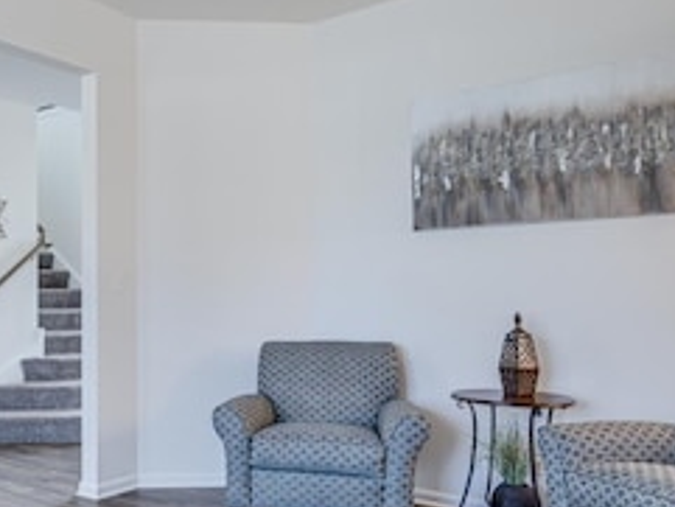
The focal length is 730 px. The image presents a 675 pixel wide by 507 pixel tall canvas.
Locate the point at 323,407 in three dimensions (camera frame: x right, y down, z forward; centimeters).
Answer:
(-10, 78, 371)

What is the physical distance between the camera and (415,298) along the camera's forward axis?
13.3 feet

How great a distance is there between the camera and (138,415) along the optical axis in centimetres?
402

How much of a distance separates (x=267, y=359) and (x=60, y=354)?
2.84m

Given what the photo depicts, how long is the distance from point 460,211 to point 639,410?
46.7 inches

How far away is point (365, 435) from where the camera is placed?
11.0 ft

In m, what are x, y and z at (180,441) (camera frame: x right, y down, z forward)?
(-0.92, 1.09, 4.08)

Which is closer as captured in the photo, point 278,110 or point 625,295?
point 625,295

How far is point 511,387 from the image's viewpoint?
348cm

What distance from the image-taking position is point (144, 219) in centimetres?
417

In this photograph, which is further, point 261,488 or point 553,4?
point 553,4

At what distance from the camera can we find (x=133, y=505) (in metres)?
3.58

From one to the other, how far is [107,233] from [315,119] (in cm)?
136

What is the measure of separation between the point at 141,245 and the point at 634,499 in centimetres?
271

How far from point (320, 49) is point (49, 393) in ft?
10.6

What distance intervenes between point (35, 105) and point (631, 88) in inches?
177

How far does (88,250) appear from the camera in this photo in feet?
12.7

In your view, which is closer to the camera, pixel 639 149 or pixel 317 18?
pixel 639 149

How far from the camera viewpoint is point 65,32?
368cm

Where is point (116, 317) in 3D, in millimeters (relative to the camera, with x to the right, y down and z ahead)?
(-1245, 360, 3915)

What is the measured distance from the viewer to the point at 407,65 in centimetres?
418
